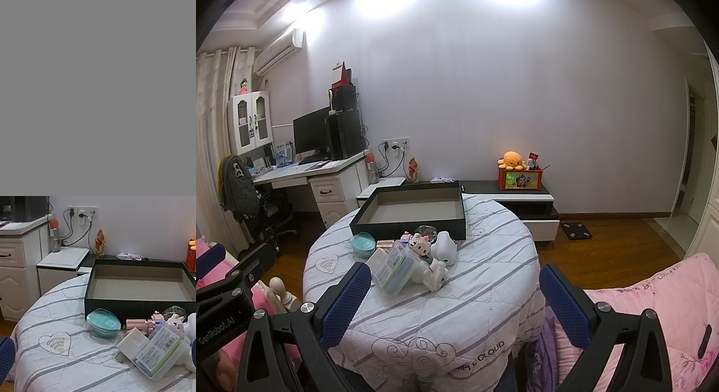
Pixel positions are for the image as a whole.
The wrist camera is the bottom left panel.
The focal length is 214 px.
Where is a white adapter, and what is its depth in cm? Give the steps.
Pixel: (132, 342)
Opposite edges: (123, 354), (142, 333)
Apparent size = √((142 − 123)² + (354 − 333)²) = 28 px
True size ≈ 5.0 cm
Depth = focal length × true size / apparent size = 214 × 5.0 / 28 = 38.2 cm
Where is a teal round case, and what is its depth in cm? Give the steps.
Pixel: (102, 322)
Opposite edges: (86, 316), (119, 331)
Apparent size = √((119 − 86)² + (331 − 316)²) = 36 px
True size ≈ 7.2 cm
Depth = focal length × true size / apparent size = 214 × 7.2 / 36 = 42.8 cm
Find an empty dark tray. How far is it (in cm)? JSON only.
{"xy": [102, 283], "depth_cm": 62.8}
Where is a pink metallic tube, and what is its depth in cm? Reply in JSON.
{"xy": [137, 324], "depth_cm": 39.5}
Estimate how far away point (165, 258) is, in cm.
169.5
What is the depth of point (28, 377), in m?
0.327
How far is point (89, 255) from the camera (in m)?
1.718
